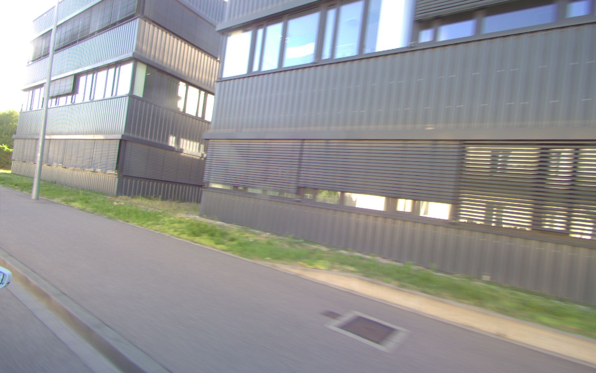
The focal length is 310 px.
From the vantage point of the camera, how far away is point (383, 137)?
668 centimetres

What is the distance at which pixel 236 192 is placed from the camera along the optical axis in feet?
31.1

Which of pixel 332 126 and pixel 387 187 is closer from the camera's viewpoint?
pixel 387 187

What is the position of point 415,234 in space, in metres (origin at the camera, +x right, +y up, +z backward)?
(2.40, -0.79, -6.32)

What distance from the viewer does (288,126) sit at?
8.42m

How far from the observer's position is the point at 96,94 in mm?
16126

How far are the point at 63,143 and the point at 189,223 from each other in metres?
14.0

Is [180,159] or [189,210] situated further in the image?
[180,159]

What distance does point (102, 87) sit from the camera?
15.4 meters

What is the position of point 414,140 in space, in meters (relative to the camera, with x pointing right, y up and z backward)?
(2.41, 1.09, -6.41)

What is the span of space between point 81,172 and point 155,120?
5.12 m

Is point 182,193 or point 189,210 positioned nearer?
point 189,210

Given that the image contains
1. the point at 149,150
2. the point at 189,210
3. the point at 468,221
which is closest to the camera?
the point at 468,221

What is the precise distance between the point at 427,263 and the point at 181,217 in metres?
7.18

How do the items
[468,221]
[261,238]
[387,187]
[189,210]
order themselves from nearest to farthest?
[468,221] < [387,187] < [261,238] < [189,210]

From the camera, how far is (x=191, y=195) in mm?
16919

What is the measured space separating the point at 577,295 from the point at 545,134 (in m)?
2.55

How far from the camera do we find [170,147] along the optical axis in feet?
50.7

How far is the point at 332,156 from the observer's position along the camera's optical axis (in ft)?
24.5

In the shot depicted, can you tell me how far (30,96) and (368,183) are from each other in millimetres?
26395

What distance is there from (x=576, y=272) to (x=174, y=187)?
15.7 m

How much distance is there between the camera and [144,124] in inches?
570

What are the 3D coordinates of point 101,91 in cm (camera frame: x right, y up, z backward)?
(-992, 501, -1539)
